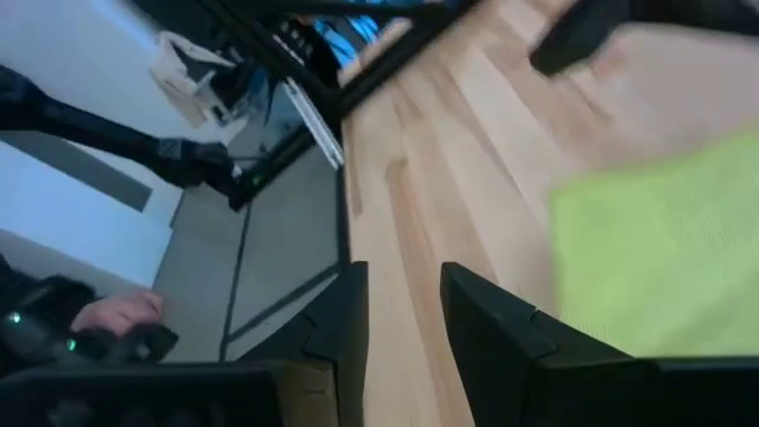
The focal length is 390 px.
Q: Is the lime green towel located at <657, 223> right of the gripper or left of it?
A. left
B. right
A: B
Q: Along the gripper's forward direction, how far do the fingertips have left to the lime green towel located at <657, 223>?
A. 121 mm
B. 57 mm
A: A
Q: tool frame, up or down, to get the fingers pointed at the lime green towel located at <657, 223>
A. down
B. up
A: A
